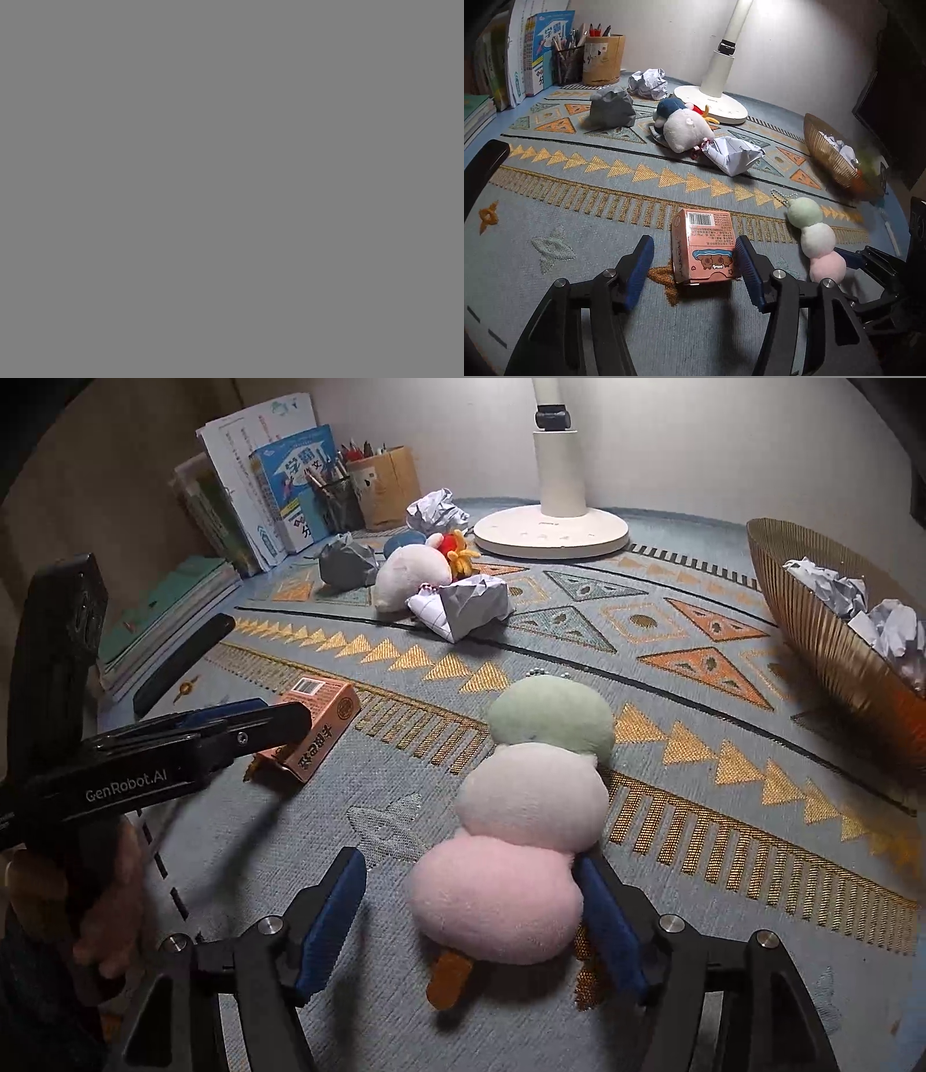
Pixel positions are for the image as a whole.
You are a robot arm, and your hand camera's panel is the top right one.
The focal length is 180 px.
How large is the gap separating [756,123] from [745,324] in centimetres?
36.6

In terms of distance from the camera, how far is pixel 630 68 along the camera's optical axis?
348mm

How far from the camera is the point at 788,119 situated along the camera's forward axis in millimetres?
417

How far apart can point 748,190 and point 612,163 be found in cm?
15.5

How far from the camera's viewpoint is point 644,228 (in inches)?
5.40

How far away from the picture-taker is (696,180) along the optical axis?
0.19 meters

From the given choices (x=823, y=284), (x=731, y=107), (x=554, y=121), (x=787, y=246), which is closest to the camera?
(x=823, y=284)

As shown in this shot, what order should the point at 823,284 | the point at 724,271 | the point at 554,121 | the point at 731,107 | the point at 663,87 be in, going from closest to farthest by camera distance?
1. the point at 823,284
2. the point at 724,271
3. the point at 554,121
4. the point at 663,87
5. the point at 731,107

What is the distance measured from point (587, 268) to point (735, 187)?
167 mm

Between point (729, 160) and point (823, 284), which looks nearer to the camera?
point (823, 284)

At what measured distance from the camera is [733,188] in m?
0.20

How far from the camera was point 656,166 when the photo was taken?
0.18 metres

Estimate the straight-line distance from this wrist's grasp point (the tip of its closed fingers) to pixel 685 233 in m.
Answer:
0.01

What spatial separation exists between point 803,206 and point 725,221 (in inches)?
4.00

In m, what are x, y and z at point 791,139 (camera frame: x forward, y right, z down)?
(0.361, 0.233, -0.128)

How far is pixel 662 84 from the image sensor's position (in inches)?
10.77

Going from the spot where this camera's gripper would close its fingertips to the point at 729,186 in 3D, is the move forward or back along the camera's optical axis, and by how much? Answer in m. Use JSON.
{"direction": "forward", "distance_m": 0.064}

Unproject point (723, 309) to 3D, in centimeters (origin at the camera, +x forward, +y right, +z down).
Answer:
(11.0, 2.2, 8.6)

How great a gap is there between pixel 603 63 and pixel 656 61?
0.14m

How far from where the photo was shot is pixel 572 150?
0.551 ft

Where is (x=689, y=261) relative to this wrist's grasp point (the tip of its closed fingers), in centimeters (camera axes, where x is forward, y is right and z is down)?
(-2.3, -0.2, 0.8)

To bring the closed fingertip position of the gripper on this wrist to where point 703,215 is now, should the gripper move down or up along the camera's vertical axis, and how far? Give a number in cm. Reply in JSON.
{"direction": "up", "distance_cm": 1.9}

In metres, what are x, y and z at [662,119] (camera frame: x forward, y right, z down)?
(0.201, -0.037, -0.088)

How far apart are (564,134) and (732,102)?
0.33 m

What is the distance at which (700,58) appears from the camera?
0.34m

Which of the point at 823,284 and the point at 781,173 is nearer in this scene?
the point at 823,284

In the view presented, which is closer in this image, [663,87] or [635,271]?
[635,271]
